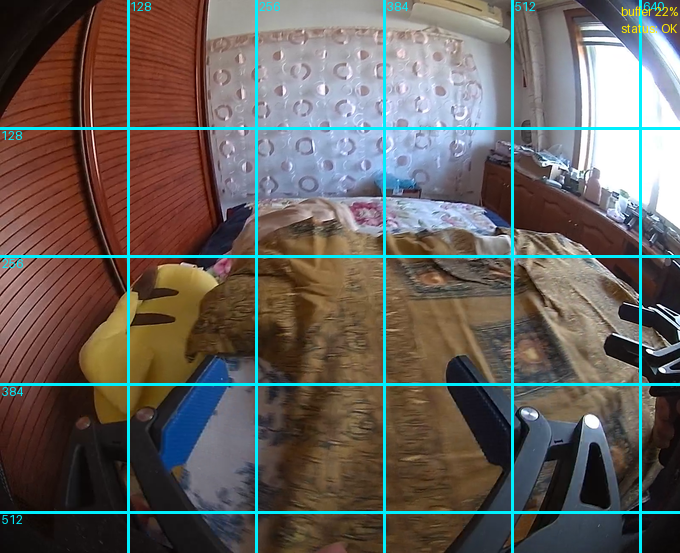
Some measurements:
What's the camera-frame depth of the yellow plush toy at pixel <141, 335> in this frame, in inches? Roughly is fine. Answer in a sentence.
The image puts the yellow plush toy at pixel <141, 335> at a depth of 13 inches.
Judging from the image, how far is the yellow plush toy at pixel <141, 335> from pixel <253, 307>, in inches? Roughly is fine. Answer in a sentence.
The real-world distance between the yellow plush toy at pixel <141, 335> and pixel <253, 307> is approximately 11 inches.
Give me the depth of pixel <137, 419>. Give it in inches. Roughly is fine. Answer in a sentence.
The camera is separated from pixel <137, 419> by 2 inches.
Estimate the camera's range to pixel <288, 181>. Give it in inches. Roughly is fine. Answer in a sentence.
The camera sees pixel <288, 181> at a depth of 78 inches.
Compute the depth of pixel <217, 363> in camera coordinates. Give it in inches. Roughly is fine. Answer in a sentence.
In camera coordinates, pixel <217, 363> has a depth of 4 inches.
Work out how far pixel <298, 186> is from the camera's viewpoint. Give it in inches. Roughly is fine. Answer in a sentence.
Pixel <298, 186> sits 80 inches from the camera.
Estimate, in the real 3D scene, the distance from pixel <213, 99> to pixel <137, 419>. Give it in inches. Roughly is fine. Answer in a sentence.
The straight-line distance between pixel <213, 99> and pixel <137, 419> is 90 inches.
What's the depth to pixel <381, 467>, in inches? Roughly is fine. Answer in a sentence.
The image puts pixel <381, 467> at a depth of 5 inches.
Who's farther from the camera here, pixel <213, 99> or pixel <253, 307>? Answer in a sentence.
Between pixel <213, 99> and pixel <253, 307>, the more distant from the lens is pixel <213, 99>.
